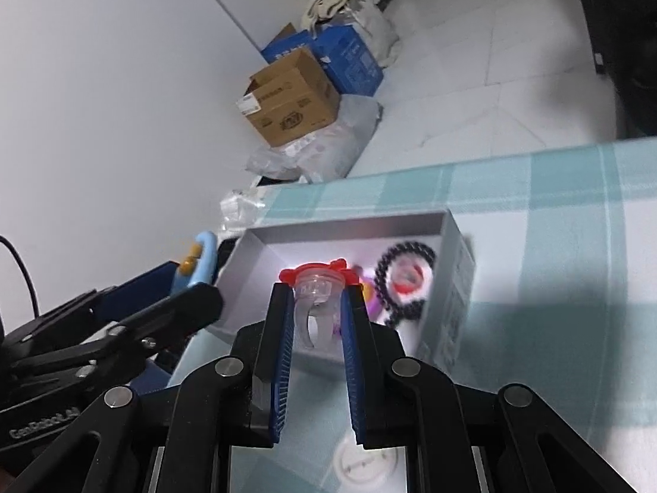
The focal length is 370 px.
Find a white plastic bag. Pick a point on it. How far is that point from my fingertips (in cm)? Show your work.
Where the fingertips would meet: at (320, 301), depth ≈ 12.9 cm
White plastic bag: at (326, 154), depth ≈ 109.5 cm
Forward = object depth - fingertip depth = 109.5 - 12.9 = 96.6 cm
Right of the fingertips ≈ 2.6 cm
Down from the fingertips ≈ -17.3 cm
Distance = sqrt(forward^2 + right^2 + down^2) = sqrt(96.6^2 + 2.6^2 + (-17.3)^2) = 98.2 cm
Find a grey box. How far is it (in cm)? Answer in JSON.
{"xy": [266, 250], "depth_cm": 32.6}
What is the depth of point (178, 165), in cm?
108.0
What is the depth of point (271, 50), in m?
1.317
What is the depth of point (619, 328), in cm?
14.1
